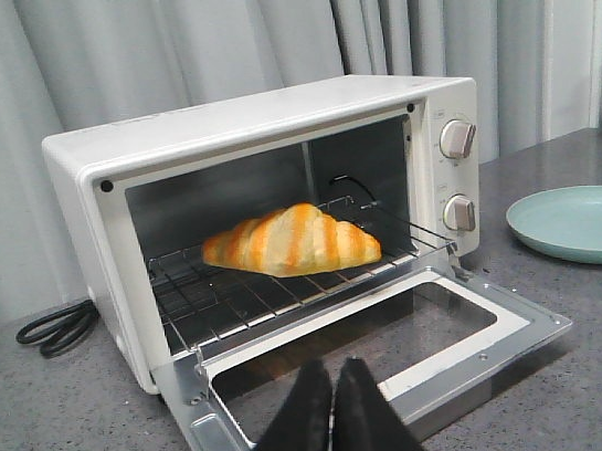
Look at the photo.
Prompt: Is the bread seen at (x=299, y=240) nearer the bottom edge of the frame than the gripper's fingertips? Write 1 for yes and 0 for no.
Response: 0

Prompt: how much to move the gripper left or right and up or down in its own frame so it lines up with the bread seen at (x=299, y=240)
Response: left: 2.2 cm, down: 7.8 cm

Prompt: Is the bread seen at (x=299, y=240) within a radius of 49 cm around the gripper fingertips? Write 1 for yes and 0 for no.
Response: 1

